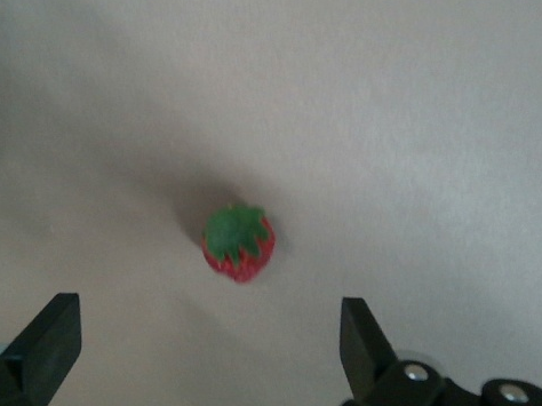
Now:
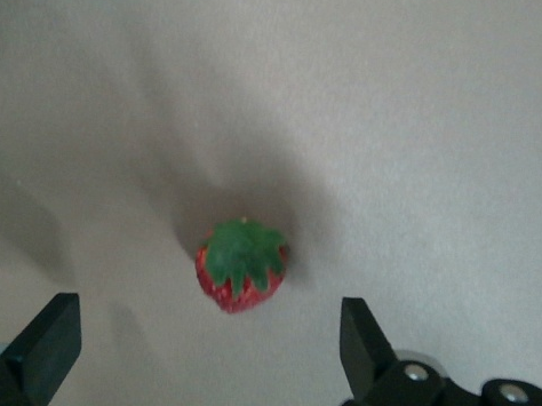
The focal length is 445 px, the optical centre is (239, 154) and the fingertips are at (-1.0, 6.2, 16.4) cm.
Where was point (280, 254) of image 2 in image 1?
[264, 224]
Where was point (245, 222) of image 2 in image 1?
[231, 208]
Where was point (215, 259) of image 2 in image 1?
[213, 241]
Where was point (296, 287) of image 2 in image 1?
[292, 252]
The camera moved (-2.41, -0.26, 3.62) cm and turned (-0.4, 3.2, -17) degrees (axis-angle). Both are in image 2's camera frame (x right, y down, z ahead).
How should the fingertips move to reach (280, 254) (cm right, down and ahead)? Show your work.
In image 1: (264, 224)
Lens distortion: small
Corrected for the turn = (264, 224) rotated by (0.4, -3.2, 17) degrees = (218, 221)
Shift in x = 218 − 280 = -62 px
Pixels from centre = 218 − 239 = -21 px
Depth = (focal length × move right − pixels from centre × move ahead) ÷ shift = (445 × (-2.41) − (-21) × 3.62) ÷ (-62) = (-1072.45 − (-76.02)) ÷ (-62) = -996.43 ÷ (-62) = 16.1 cm
Right of the camera = (x − centre x) × depth ÷ focal length = (280 − 239) × 16.1 ÷ 445 = 1.5 cm
Down from the camera = (y − centre y) × depth ÷ focal length = (254 − 154) × 16.1 ÷ 445 = 3.6 cm
Offset = (right, down, depth) − fingertips = (1.5, 3.6, 16.1) − (-1.0, 6.2, 16.4) = (2.5, -2.6, -0.3) cm
Between the fingers? no
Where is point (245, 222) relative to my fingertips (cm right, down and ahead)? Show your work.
In image 1: (231, 208)
Lens distortion: small
Corrected for the turn = (231, 208) rotated by (0.4, -3.2, 17) degrees = (191, 197)
Shift in x = 191 − 245 = -54 px
Pixels from centre = 191 − 239 = -48 px
Depth = (focal length × move right − pixels from centre × move ahead) ÷ shift = (445 × (-2.41) − (-48) × 3.62) ÷ (-54) = (-1072.45 − (-173.76)) ÷ (-54) = -898.69 ÷ (-54) = 16.6 cm
Right of the camera = (x − centre x) × depth ÷ focal length = (245 − 239) × 16.6 ÷ 445 = 0.2 cm
Down from the camera = (y − centre y) × depth ÷ focal length = (222 − 154) × 16.6 ÷ 445 = 2.5 cm
Offset = (right, down, depth) − fingertips = (0.2, 2.5, 16.6) − (-1.0, 6.2, 16.4) = (1.2, -3.7, 0.2) cm
Between the fingers? no
